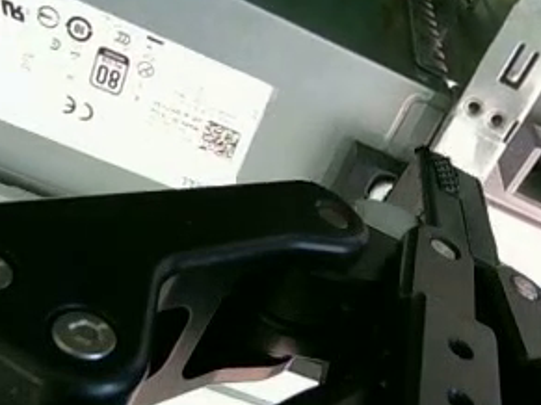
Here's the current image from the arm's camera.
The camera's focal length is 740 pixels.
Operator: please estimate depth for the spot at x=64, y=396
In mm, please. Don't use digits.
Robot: Seventy-four millimetres.
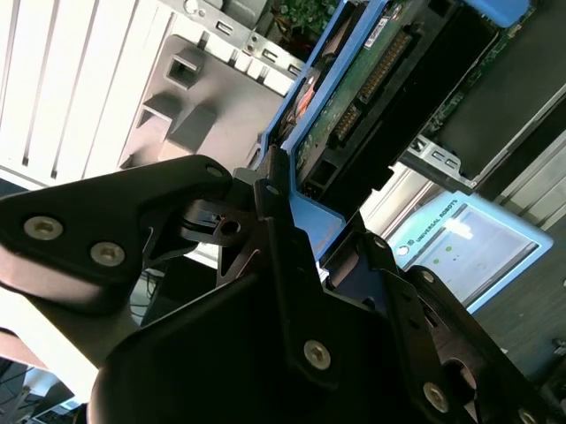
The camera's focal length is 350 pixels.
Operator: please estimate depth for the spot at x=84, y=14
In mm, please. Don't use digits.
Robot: Three hundred ninety-six millimetres.
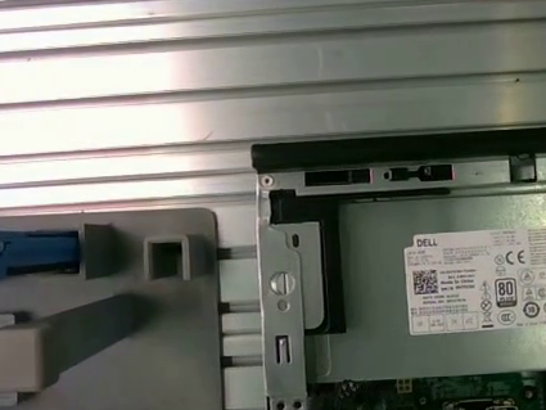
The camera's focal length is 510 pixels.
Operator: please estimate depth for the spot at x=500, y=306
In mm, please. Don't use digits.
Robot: Two hundred nine millimetres.
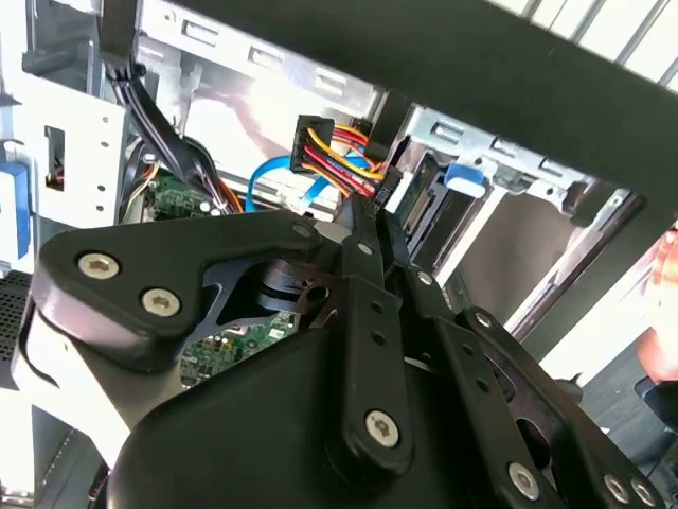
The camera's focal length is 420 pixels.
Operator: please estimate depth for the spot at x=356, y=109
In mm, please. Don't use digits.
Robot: One hundred forty-nine millimetres.
